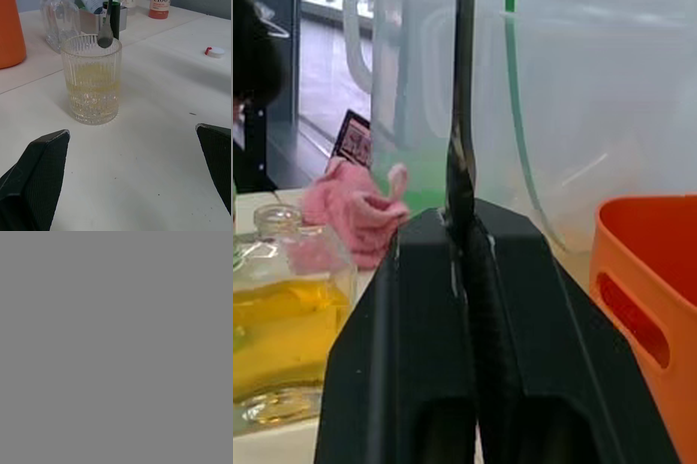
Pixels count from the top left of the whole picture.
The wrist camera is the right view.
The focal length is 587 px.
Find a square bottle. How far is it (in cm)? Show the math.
Location: (277, 321)
Edge pixels: (275, 202), (286, 424)
Size in pixels = √((286 - 275)² + (424 - 202)²) = 222 px
Real size ≈ 14.9 cm
Depth = focal length · real size / size in pixels = 587 · 14.9 / 222 = 39.4 cm
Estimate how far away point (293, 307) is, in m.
0.37
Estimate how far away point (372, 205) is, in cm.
60.1
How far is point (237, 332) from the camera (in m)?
0.36
